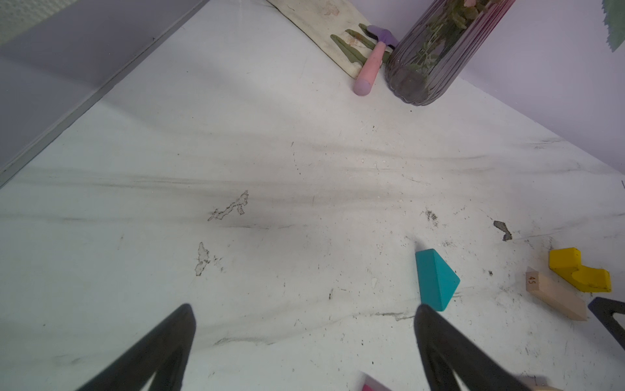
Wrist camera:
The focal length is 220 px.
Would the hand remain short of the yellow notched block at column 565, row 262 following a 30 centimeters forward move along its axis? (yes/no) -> no
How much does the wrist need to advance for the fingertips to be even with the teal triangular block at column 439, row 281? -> approximately 4 inches
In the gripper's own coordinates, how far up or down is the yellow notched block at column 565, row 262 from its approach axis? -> 5 inches down
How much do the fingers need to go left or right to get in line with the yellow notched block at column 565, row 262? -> 14 inches right
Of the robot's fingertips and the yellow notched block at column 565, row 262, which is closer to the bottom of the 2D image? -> the robot's fingertips
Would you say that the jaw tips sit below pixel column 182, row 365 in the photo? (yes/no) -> no
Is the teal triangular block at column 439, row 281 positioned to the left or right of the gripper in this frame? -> right
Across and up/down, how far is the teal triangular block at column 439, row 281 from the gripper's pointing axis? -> 6 inches right and 4 inches down
